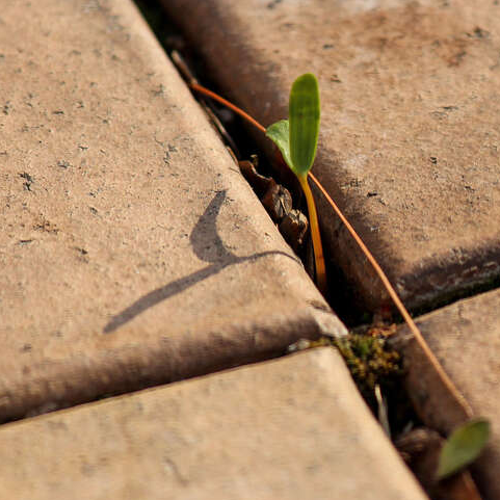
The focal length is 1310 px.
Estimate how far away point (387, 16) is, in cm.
26.8
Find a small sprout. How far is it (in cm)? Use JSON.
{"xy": [304, 150], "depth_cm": 20.9}
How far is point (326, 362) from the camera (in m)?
0.20
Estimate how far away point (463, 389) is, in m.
0.20
